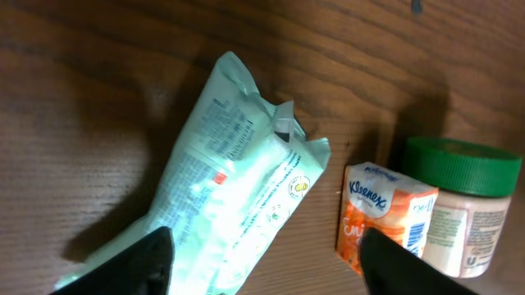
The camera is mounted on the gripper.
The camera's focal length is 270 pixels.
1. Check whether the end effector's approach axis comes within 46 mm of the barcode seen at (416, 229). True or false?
false
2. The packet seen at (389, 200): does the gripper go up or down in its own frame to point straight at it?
down
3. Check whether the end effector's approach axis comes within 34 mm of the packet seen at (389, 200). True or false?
false
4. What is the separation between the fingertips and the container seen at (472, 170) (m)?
approximately 0.143 m
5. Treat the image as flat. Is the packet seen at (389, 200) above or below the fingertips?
above
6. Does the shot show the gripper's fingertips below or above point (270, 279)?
above
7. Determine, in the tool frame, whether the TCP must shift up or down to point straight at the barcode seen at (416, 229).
down
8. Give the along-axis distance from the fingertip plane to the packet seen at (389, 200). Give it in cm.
approximately 5.5 cm
